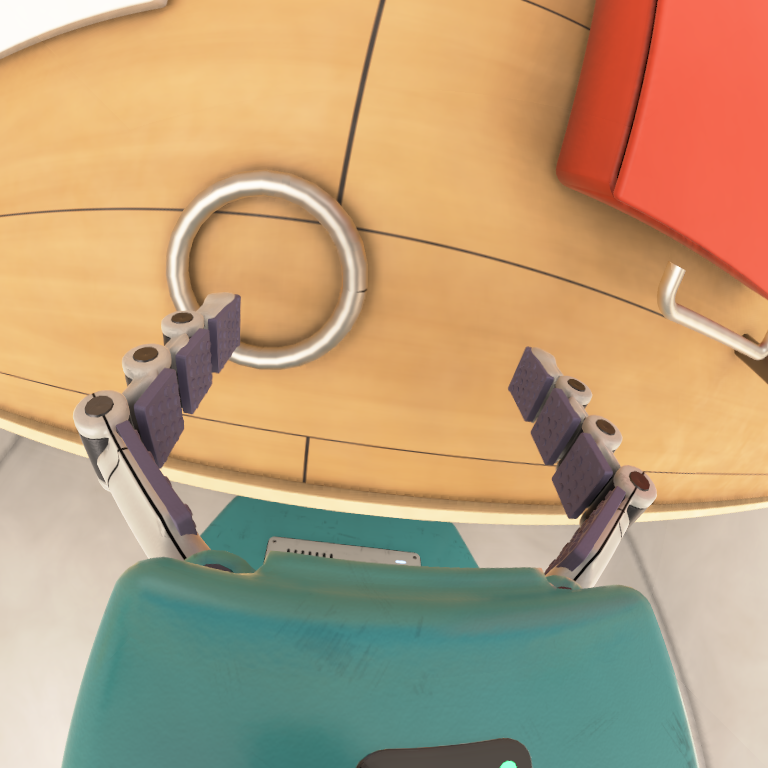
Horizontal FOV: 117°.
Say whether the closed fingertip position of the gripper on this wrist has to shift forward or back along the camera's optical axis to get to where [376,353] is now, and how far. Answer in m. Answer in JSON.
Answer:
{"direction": "forward", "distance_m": 0.049}

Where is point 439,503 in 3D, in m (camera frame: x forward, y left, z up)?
(0.264, -0.041, -0.087)

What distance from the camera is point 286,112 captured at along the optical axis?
12.8cm

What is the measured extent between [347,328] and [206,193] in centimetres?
9.2

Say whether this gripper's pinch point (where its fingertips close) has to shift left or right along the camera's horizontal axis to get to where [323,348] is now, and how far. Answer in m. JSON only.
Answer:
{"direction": "left", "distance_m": 0.030}

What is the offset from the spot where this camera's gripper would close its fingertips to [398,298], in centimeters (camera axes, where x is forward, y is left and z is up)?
(3.2, -0.7, 2.5)

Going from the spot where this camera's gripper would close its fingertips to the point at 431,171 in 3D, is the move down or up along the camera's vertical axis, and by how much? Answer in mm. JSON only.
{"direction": "up", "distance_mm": 76}

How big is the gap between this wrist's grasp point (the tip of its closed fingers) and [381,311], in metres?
0.040

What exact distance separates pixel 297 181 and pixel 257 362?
9.2cm

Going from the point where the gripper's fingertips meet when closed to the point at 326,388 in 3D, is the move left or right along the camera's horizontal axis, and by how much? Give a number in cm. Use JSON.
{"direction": "left", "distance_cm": 3.2}

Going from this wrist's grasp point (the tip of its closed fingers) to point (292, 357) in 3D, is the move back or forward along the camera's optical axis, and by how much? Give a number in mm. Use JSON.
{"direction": "forward", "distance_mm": 36}

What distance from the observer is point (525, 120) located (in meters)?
0.130

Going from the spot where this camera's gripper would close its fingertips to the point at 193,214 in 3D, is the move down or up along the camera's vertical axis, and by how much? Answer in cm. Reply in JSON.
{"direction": "up", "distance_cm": 5.9}

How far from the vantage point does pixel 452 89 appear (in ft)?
0.405

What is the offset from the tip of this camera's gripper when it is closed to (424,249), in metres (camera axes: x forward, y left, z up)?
(0.018, -0.019, 0.046)

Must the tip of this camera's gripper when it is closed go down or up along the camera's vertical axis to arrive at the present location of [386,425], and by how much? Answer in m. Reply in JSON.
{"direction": "down", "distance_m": 0.042}

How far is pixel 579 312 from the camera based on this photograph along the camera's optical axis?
7.25 inches

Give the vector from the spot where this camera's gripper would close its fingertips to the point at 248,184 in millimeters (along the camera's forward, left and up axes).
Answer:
(-13, 57, 67)

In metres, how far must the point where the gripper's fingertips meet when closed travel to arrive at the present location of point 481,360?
0.075

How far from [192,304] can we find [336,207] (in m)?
0.087
